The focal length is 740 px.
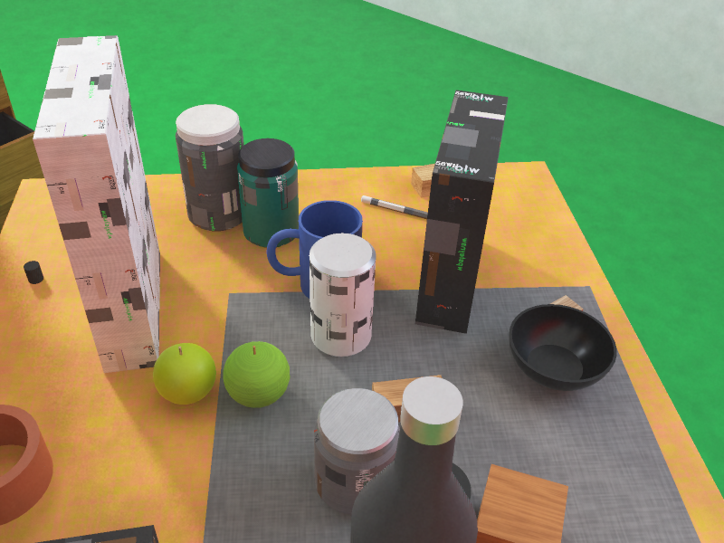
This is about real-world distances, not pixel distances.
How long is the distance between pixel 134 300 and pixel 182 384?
9.2 centimetres

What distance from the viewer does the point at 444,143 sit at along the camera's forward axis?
28.72 inches

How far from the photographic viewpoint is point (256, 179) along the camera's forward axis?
848 mm

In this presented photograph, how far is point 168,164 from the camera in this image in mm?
2383

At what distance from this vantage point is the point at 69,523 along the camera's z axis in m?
0.634

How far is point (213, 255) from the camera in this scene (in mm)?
904

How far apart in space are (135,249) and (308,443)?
244mm

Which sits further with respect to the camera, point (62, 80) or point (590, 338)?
point (590, 338)

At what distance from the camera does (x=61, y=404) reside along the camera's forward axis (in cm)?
72.8

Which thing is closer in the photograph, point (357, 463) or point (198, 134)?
point (357, 463)

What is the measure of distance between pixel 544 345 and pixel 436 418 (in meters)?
0.473

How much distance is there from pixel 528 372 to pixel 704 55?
2306 millimetres

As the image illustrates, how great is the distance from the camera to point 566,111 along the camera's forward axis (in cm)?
272.5

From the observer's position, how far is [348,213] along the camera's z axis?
83.3cm

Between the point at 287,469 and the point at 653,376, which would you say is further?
the point at 653,376

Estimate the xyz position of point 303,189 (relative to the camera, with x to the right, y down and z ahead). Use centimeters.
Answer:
(-8.0, -11.3, 101.4)

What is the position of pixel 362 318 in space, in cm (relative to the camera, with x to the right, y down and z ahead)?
(0.0, 4.8, 75.3)
